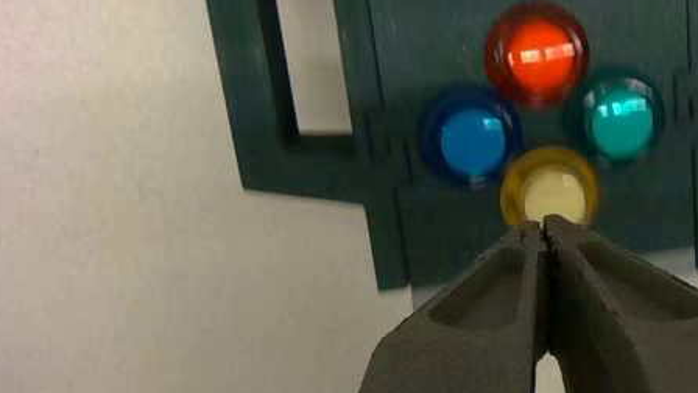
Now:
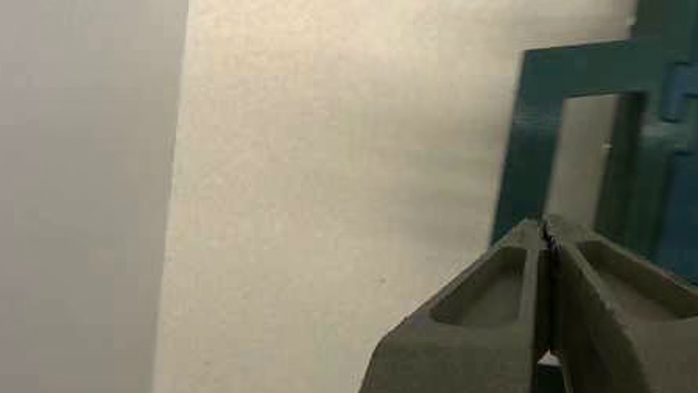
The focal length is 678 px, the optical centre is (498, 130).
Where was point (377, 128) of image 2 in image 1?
out of view
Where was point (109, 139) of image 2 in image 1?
out of view
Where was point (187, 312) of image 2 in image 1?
out of view
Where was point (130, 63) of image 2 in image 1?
out of view
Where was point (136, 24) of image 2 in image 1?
out of view
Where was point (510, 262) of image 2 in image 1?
on the gripper
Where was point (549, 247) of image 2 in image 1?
on the gripper
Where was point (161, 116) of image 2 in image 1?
out of view
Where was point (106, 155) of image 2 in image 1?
out of view
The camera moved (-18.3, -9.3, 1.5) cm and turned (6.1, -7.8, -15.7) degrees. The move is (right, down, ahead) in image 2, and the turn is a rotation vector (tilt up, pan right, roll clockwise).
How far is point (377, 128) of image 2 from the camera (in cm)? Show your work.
In image 1: out of view, so can't triangulate
Depth by eye ≈ 29.4 cm
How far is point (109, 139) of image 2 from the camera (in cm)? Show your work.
In image 1: out of view, so can't triangulate
Depth by eye ≈ 27.5 cm
